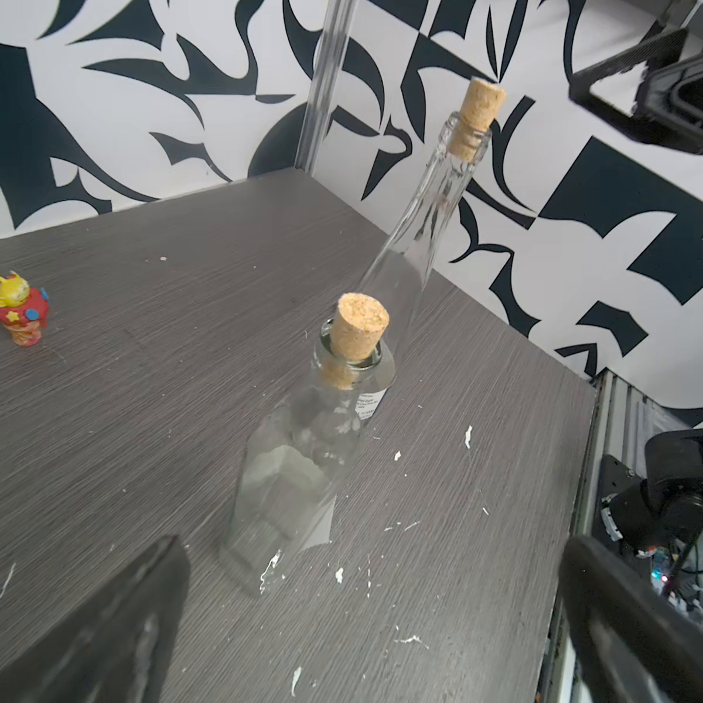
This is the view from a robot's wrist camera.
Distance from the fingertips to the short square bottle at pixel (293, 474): 114 mm.
